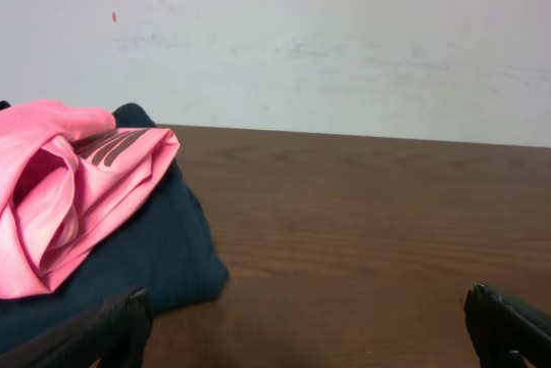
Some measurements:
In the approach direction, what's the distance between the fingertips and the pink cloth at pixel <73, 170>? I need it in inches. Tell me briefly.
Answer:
About 5.1 inches along the axis.
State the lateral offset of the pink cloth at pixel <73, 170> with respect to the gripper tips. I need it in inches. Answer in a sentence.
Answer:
That's 6.2 inches to the left.
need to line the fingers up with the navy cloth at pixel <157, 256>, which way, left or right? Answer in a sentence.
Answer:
That's left.
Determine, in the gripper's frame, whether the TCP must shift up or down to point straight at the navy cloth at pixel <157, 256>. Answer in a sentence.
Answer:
The gripper should go down.
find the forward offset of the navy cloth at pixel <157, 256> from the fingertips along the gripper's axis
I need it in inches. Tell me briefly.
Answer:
Around 5.2 inches forward.
